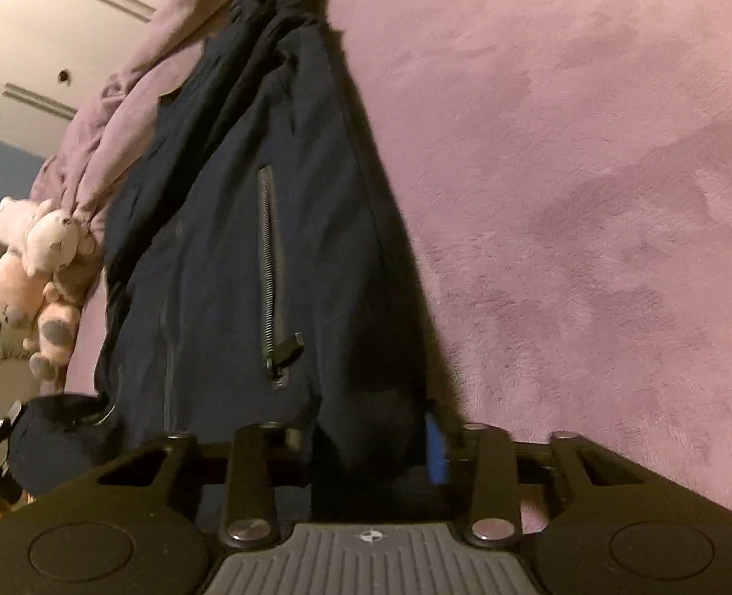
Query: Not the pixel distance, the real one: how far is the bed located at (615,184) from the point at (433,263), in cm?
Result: Somewhere around 7.3 cm.
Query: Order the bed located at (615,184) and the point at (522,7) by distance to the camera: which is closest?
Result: The closer one is the bed located at (615,184).
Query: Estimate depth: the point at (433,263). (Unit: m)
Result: Maybe 0.155 m.
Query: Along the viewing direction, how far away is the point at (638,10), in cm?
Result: Maybe 11.0 cm.
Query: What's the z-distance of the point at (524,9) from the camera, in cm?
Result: Maybe 14.9 cm.
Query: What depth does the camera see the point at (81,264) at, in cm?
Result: I'd say 94.6 cm.
